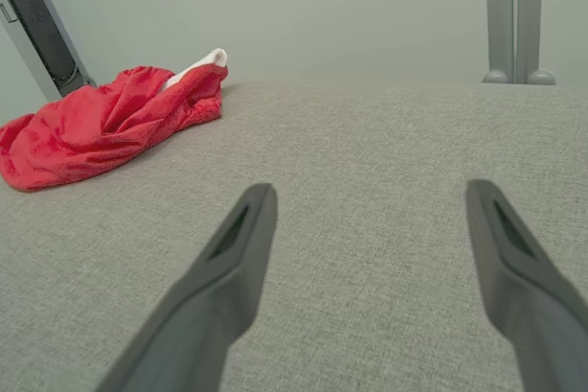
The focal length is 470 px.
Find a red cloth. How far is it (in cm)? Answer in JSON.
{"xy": [91, 129], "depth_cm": 39.2}
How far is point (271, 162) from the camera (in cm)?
35.6
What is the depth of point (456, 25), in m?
0.72
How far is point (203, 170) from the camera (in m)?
0.37
